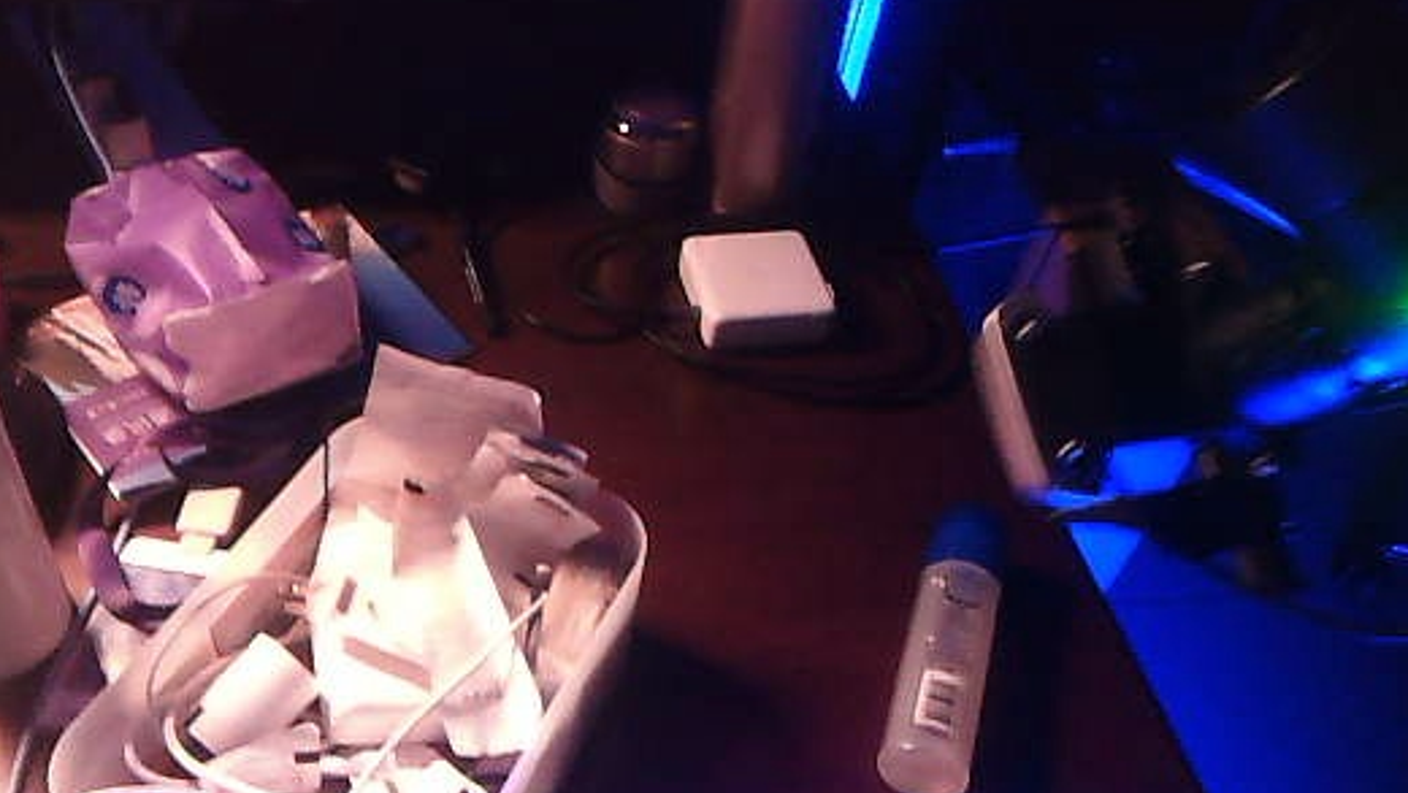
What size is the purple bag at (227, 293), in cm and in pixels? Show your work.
Actual size ≈ 14.4 cm
Edges: (143, 163), (286, 383)
Size in the image = √((286 - 143)² + (383 - 163)²) = 262 px
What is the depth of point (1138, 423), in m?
0.430
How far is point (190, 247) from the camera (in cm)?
61.5
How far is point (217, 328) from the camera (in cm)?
59.9
